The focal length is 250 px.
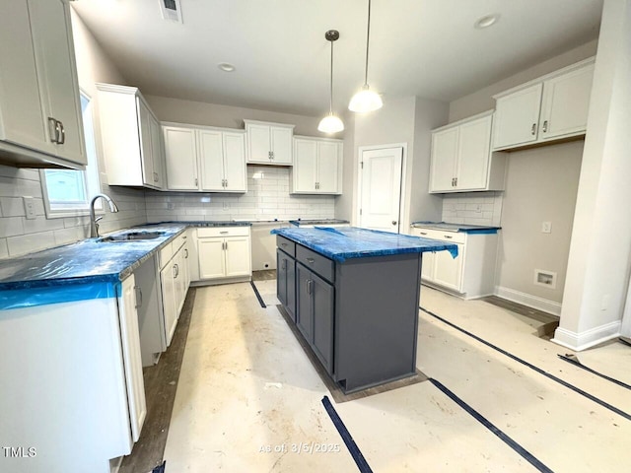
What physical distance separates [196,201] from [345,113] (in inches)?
114

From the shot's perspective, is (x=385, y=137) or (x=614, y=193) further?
(x=385, y=137)

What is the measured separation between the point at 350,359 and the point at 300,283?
77 centimetres

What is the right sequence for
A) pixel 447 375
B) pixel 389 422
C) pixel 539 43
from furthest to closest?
pixel 539 43, pixel 447 375, pixel 389 422

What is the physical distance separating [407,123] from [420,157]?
1.74 ft

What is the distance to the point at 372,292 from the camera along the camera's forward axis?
63.4 inches

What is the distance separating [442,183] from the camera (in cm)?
371

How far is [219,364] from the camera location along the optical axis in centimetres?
192

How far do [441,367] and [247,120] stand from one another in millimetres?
3935

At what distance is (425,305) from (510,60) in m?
2.92

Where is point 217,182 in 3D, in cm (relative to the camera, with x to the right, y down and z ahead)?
(-150, -82, 386)

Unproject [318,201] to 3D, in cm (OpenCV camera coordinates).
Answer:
(7, -67, 484)

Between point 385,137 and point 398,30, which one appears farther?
point 385,137

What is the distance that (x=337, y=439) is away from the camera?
1.32m

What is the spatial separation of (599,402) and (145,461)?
8.46 feet

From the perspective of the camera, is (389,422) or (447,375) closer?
(389,422)

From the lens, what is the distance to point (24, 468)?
3.27ft

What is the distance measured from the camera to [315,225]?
4320 millimetres

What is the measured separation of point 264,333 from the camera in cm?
238

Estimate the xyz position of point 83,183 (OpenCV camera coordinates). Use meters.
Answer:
(-1.96, -0.45, 2.14)

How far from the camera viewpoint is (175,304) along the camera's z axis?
2.34 metres

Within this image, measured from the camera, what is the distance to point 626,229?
7.21 feet

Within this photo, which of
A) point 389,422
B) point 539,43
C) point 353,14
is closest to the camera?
point 389,422
